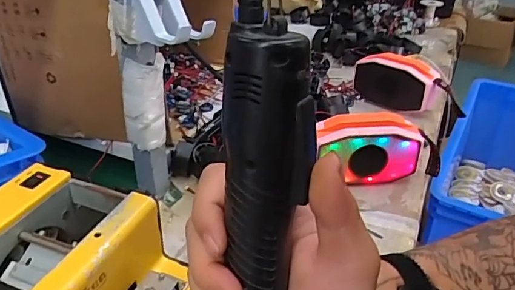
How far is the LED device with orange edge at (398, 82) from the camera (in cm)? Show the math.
Edges: (354, 75), (439, 88)
Physical size: about 15.8 cm
Apparent size = sqrt((439 - 354)^2 + (88 - 75)^2) = 86 px
Focal length: about 440 px
Depth = focal length * physical size / apparent size = 440 * 15.8 / 86 = 80.8 cm
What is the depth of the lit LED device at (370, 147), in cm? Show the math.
Edges: (316, 140), (424, 140)
Physical size: about 14.8 cm
Apparent size = 424 - 316 = 108 px
Depth = focal length * physical size / apparent size = 440 * 14.8 / 108 = 60.3 cm
